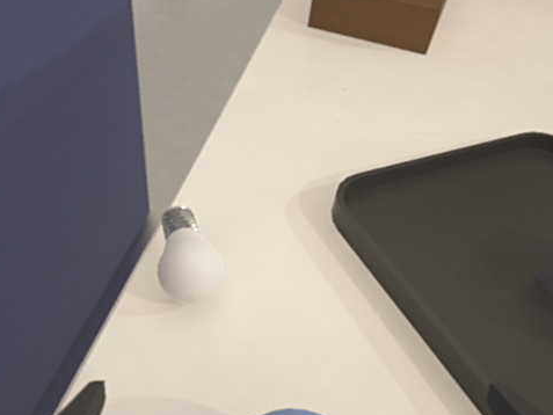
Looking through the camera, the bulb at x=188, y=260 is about 17.4 centimeters away.
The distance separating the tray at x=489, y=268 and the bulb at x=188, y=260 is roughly 13.0 centimeters.
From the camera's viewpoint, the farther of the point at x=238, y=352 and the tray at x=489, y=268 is the tray at x=489, y=268.
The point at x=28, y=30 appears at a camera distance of 60.6 centimeters.
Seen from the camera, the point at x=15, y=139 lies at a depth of 62.7 centimeters.
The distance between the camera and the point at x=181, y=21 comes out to 208.9 centimeters.
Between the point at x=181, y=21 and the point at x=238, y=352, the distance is 212.8 centimeters.
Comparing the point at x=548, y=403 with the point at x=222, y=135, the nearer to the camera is the point at x=548, y=403.
